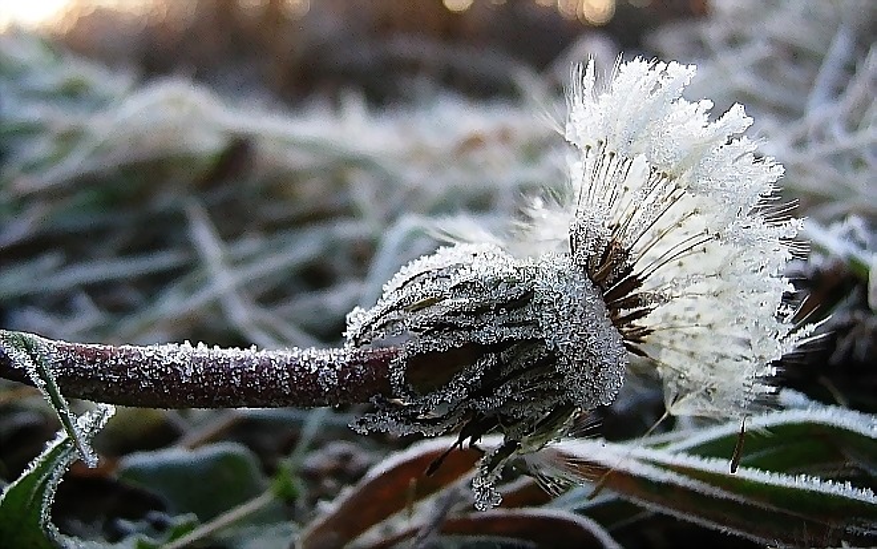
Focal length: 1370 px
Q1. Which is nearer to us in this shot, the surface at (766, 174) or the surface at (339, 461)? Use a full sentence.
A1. Looking at the surface at (766, 174) and the surface at (339, 461), what sits nearer the lens is the surface at (766, 174).

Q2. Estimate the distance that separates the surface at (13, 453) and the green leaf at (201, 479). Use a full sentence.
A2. The 3D distance between the surface at (13, 453) and the green leaf at (201, 479) comes to 2.8 centimeters.

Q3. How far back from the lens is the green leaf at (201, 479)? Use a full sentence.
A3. In this image, the depth of the green leaf at (201, 479) is roughly 14.1 centimeters.

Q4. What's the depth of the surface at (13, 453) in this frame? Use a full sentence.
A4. From the look of it, the surface at (13, 453) is 15.6 centimeters from the camera.

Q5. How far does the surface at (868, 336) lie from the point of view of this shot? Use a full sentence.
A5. The surface at (868, 336) sits 14.2 centimeters from the camera.

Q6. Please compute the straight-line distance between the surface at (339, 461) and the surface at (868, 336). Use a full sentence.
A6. The real-world distance between the surface at (339, 461) and the surface at (868, 336) is approximately 5.7 centimeters.

